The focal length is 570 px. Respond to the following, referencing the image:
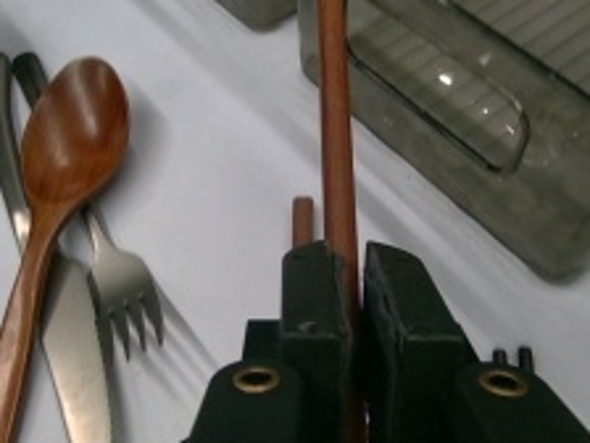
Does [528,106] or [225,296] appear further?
[225,296]

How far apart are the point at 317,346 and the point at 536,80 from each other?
0.114 meters

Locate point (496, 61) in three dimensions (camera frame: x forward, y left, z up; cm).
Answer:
(16.1, -5.6, 4.4)

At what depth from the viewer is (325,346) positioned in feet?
0.240

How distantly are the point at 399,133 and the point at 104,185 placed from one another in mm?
121

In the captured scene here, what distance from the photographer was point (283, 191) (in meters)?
0.228

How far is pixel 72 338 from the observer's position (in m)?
0.190

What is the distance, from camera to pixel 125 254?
21.3 cm

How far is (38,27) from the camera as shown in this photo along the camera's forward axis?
0.296 meters

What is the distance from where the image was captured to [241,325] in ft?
0.648

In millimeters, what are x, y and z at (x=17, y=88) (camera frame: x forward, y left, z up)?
(270, 131, 63)

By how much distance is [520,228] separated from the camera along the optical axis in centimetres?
19.5

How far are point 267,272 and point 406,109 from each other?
7.8 centimetres

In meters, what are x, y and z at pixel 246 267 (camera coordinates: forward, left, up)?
(0.210, 0.018, -0.017)

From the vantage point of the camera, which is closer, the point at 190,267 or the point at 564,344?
the point at 564,344

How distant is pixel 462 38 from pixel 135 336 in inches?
5.61

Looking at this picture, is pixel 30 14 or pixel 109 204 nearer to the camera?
pixel 109 204

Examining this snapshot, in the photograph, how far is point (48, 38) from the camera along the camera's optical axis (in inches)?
11.45

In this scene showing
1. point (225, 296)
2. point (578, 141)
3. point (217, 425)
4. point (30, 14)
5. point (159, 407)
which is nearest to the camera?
point (217, 425)

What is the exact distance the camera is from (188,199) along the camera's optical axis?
229 millimetres

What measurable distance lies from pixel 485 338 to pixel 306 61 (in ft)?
0.453

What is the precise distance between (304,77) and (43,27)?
0.142 meters

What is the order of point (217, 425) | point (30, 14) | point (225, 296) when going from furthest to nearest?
point (30, 14)
point (225, 296)
point (217, 425)
